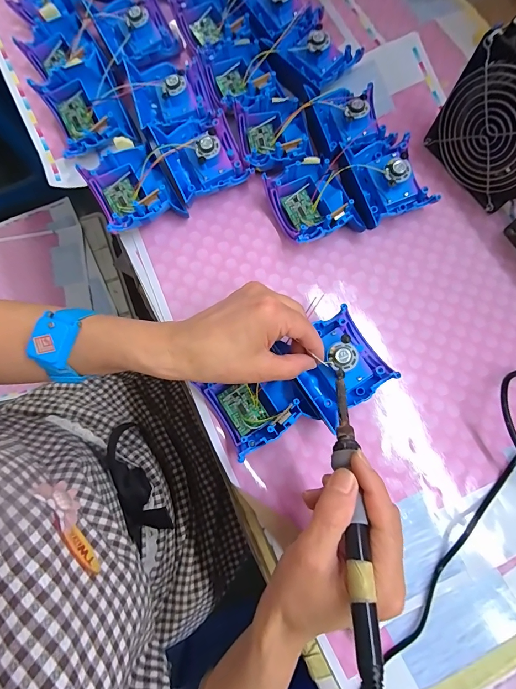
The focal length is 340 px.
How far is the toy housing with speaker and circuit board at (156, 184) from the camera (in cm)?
36.3
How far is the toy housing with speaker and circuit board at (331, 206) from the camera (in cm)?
36.6
